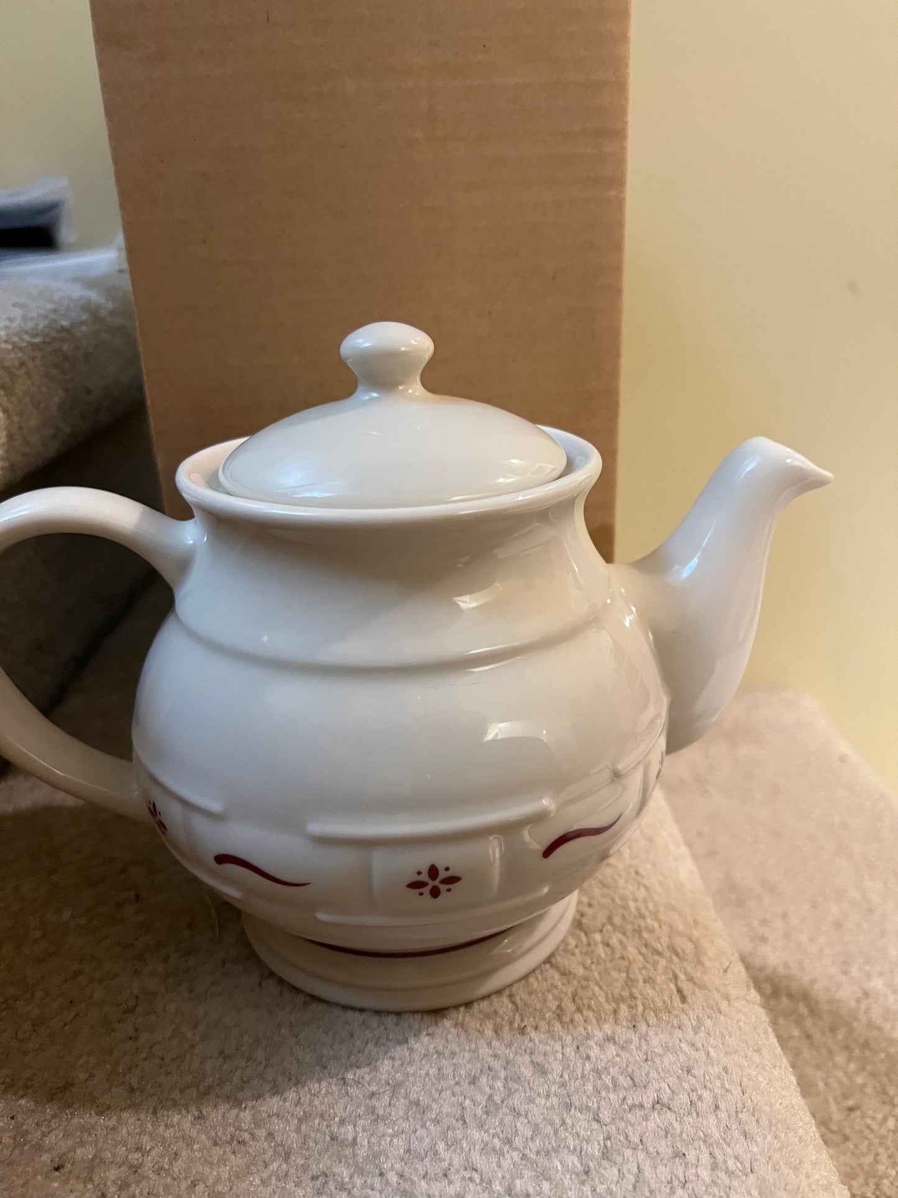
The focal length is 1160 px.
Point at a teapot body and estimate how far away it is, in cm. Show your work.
Location: (396, 722)
Edge pixels: (134, 737), (666, 705)
Apparent size = sqrt((666 - 134)^2 + (737 - 705)^2) = 533 px
Real size ≈ 14.4 cm
Depth = focal length * real size / apparent size = 1160 * 14.4 / 533 = 31.3 cm
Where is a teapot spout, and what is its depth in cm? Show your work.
Location: (715, 581)
Edge pixels: (667, 744), (765, 437)
Apparent size = sqrt((765 - 667)^2 + (744 - 437)^2) = 322 px
Real size ≈ 10.1 cm
Depth = focal length * real size / apparent size = 1160 * 10.1 / 322 = 36.4 cm
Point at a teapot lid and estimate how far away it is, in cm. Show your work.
Location: (391, 439)
Edge pixels: (227, 458), (547, 434)
Apparent size = sqrt((547 - 227)^2 + (458 - 434)^2) = 321 px
Real size ≈ 9.1 cm
Depth = focal length * real size / apparent size = 1160 * 9.1 / 321 = 32.9 cm
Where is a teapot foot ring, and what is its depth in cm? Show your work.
Location: (413, 970)
Edge pixels: (277, 973), (557, 947)
Apparent size = sqrt((557 - 277)^2 + (973 - 947)^2) = 281 px
Real size ≈ 9.0 cm
Depth = focal length * real size / apparent size = 1160 * 9.0 / 281 = 37.2 cm
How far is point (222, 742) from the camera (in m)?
0.31
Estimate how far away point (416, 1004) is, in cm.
36.6
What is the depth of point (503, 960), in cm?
37.3
